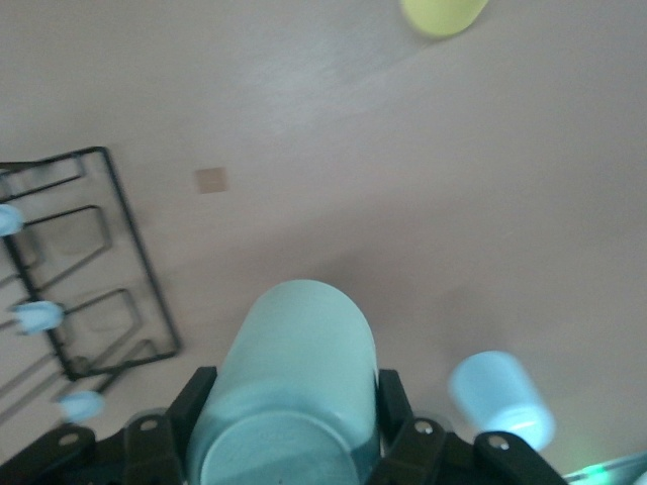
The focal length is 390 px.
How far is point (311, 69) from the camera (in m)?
0.362
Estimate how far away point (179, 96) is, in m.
0.368
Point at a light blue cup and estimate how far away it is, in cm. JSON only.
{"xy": [288, 414], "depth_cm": 11.0}
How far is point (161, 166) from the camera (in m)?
0.384
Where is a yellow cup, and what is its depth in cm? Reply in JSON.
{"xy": [435, 17], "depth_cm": 32.6}
